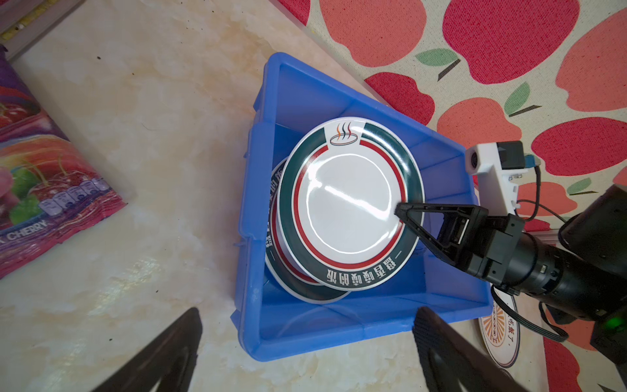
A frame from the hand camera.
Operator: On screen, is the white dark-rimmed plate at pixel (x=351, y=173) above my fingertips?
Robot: yes
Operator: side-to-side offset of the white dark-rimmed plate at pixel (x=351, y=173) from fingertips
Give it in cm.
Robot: right by 5.2 cm
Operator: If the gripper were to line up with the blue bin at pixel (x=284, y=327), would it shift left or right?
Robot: left
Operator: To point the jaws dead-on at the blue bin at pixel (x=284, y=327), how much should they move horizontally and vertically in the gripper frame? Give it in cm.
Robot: left by 1.9 cm, then down by 9.1 cm
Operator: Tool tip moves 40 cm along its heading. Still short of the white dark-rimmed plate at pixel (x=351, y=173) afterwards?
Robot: no
